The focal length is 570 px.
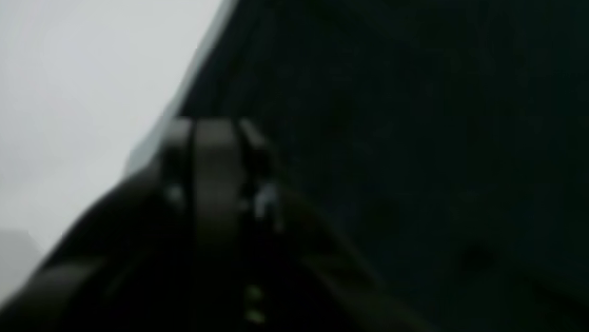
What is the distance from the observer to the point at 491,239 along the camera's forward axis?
26.6cm

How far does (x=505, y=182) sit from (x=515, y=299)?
0.167 feet

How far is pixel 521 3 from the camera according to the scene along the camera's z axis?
0.283 m

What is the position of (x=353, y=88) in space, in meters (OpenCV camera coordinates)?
(0.023, -0.033, 0.248)

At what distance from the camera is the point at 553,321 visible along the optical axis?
26.9 centimetres

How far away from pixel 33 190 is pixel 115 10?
0.076m

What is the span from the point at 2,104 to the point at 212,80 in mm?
79

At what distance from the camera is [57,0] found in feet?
0.683

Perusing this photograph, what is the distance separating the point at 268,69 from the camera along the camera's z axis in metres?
0.233

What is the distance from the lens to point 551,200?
0.279 m

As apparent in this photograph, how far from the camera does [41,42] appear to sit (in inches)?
8.01

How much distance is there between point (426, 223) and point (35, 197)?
160 mm

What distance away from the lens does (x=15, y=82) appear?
19.8 cm

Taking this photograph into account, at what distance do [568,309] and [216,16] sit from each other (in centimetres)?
20.0

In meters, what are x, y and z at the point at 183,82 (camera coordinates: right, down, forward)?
(-0.043, -0.032, 0.218)

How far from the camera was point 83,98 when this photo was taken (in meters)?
0.205

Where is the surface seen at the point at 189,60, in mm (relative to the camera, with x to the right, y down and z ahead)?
(-42, -41, 221)
